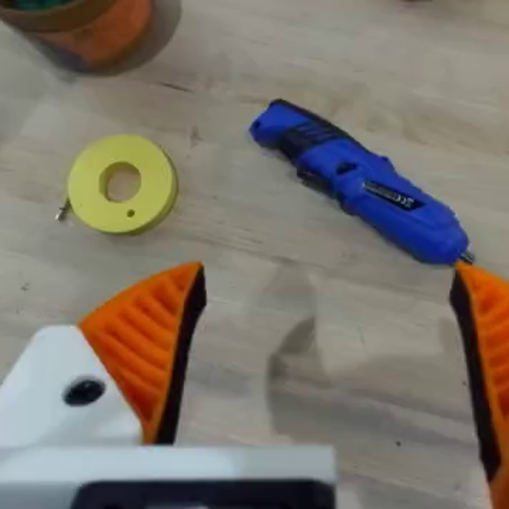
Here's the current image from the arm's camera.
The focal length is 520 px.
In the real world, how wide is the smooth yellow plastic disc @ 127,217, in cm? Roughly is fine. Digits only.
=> 9
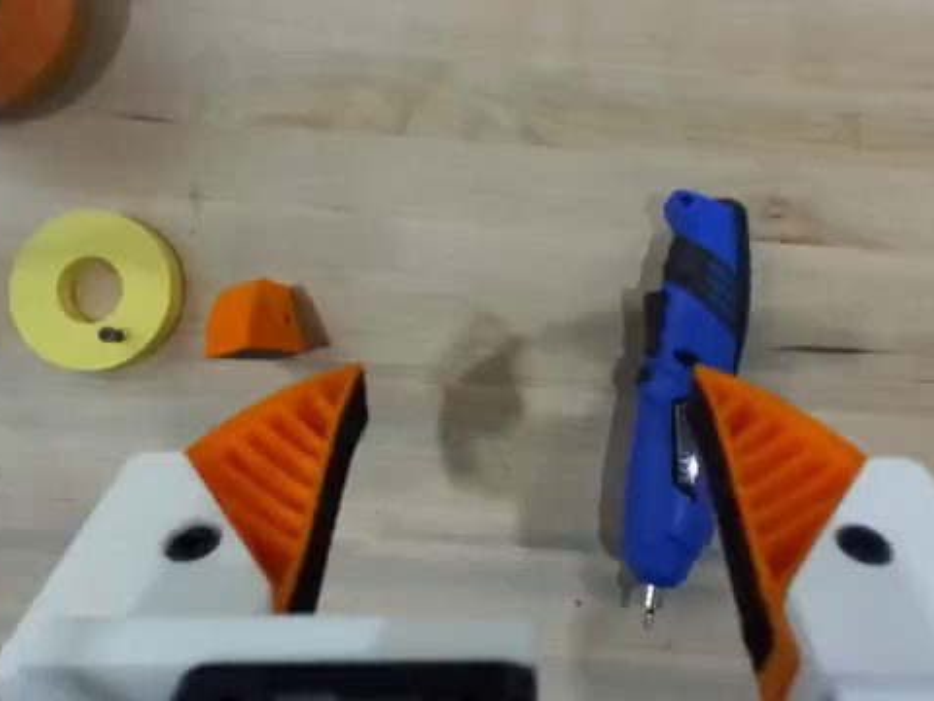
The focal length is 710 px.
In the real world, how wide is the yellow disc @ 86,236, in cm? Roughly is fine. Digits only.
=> 9
